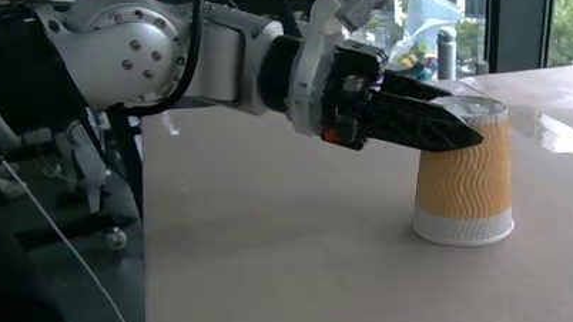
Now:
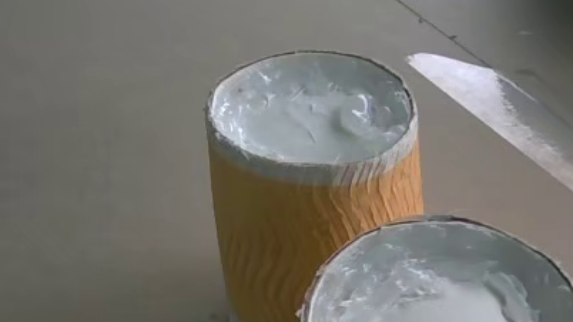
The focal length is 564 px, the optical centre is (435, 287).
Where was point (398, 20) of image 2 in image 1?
out of view
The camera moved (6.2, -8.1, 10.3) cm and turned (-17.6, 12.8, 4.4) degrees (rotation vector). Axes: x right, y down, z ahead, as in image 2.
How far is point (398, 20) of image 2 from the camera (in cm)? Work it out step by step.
In image 1: out of view, so can't triangulate
Depth by eye ≈ 33.7 cm
